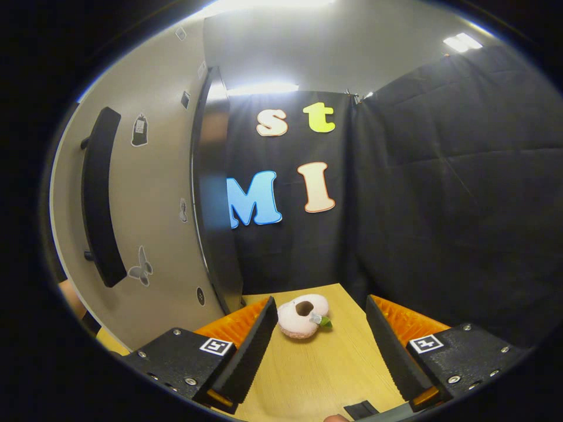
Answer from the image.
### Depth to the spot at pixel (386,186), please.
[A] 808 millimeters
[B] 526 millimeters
A

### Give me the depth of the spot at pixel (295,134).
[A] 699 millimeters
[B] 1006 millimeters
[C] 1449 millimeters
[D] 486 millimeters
B

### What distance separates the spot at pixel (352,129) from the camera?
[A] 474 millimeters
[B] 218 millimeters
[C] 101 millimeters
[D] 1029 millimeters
D

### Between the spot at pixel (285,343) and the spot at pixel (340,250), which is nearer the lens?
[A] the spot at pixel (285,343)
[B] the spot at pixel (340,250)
A

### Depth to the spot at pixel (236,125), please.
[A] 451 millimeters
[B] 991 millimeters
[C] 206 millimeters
B

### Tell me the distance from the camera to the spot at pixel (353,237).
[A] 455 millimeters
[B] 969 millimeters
B

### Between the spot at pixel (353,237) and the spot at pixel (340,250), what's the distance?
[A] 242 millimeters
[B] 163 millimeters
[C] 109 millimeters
C

